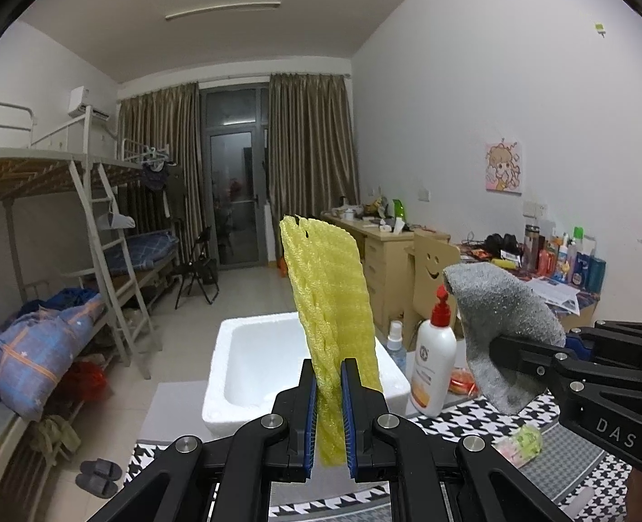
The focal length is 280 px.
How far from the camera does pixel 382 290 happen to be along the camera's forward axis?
1.956 metres

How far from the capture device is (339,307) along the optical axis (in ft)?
0.411

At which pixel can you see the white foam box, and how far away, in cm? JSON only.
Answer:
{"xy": [253, 368], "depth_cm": 33.4}

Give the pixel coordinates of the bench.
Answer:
(566, 468)

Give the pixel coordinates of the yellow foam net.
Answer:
(330, 314)

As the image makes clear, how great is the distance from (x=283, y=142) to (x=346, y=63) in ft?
5.287

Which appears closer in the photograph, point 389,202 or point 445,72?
point 445,72

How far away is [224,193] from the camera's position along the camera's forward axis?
11.898ft

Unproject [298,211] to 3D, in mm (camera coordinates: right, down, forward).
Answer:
(-302, -665, 3691)

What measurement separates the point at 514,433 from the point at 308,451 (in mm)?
407

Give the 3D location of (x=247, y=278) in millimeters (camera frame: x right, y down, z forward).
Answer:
(-917, 212, 3409)

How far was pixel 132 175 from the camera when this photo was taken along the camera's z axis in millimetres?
2397

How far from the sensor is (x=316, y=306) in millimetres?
110

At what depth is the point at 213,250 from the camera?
3716 mm

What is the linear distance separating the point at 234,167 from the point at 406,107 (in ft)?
7.769

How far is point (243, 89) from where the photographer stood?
328.2 centimetres

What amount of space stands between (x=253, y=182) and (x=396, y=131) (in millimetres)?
2033

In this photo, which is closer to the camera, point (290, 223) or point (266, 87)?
point (290, 223)

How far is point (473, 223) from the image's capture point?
5.464 ft

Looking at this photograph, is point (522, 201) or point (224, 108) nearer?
point (522, 201)
